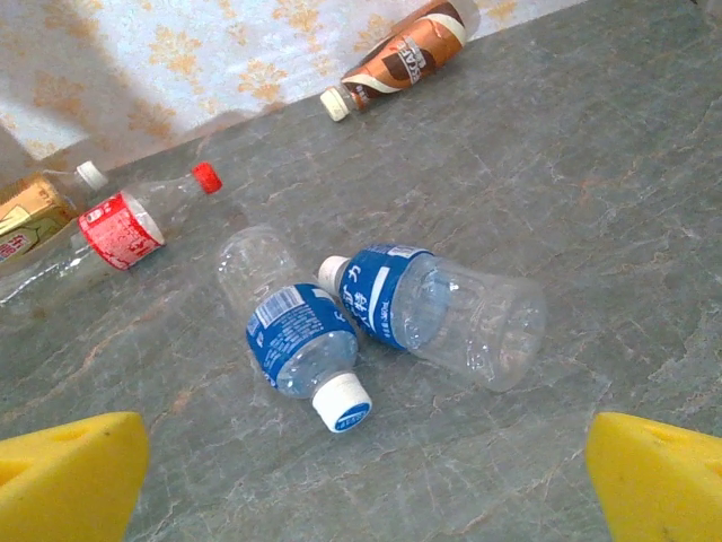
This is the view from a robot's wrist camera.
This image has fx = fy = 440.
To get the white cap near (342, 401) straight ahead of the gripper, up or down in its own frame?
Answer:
down
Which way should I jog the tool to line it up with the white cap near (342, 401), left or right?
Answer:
left
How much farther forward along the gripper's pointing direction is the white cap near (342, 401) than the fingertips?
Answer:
12.6 cm
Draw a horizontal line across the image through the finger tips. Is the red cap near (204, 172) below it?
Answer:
no
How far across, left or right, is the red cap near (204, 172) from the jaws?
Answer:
left 15.5 cm
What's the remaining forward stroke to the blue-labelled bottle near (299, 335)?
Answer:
15.2 cm
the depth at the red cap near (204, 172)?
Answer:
42.3 cm
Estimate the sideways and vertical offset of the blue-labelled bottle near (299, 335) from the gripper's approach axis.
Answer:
left 4.0 cm, then down 8.1 cm
